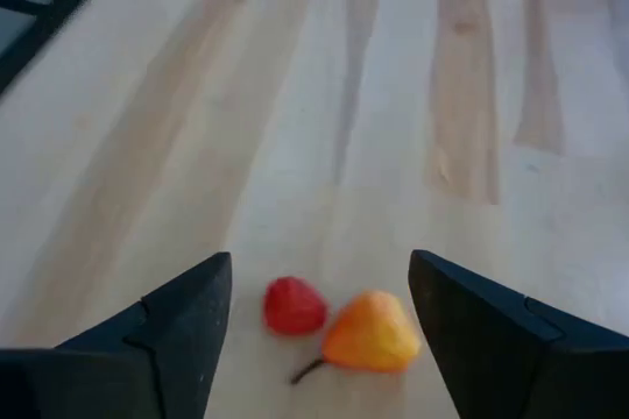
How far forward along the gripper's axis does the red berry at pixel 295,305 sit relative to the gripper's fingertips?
0.029 m.
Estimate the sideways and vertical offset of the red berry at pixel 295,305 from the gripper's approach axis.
0.010 m to the left, then 0.032 m down.
